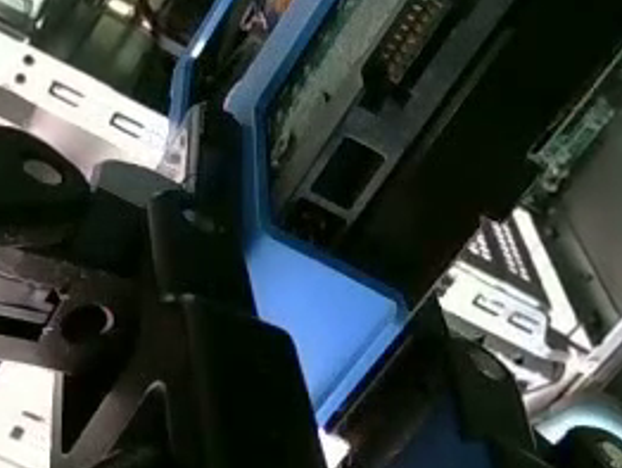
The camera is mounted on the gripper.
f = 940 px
[INFO] the point at [110, 67] z distance from camera (cm): 35.4
[INFO] camera range to the point at [55, 160] (cm): 11.0
[INFO] the point at [207, 264] z-depth (cm): 10.9
[INFO] the point at [55, 160] to the point at [3, 286] straight line (cm): 1.7
[INFO] the point at [302, 431] depth (cm): 8.7
[INFO] the point at [252, 200] z-depth (cm): 13.6
[INFO] estimated depth of the point at [70, 435] (cm): 10.6
[INFO] direct distance the point at [252, 200]–the point at [70, 435] (cm): 4.5
